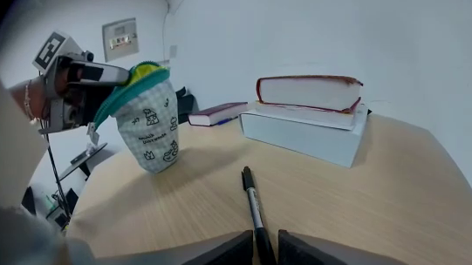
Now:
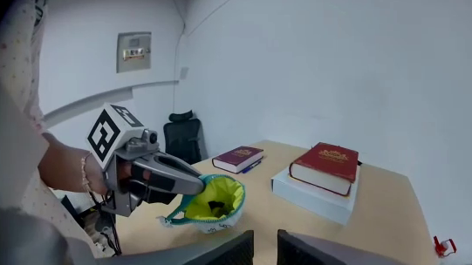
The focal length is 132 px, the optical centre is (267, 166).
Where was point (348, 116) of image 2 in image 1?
[349, 57]
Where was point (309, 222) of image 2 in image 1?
[288, 163]
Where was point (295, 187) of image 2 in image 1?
[270, 117]
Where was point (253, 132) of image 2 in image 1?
[244, 96]
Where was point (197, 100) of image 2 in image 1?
[189, 76]
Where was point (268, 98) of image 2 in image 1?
[256, 53]
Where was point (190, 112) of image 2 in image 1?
[183, 89]
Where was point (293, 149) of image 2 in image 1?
hidden
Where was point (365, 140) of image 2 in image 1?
[373, 85]
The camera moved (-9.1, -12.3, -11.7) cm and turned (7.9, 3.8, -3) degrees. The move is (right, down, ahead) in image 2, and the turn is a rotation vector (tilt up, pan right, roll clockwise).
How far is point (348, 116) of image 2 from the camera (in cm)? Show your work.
Match in image 1: (349, 57)
Lens distortion: too large to triangulate
Estimated depth ≈ 62.7 cm
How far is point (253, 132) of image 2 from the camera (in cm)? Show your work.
Match in image 1: (244, 96)
Lens distortion: too large to triangulate
Estimated depth ≈ 110.0 cm
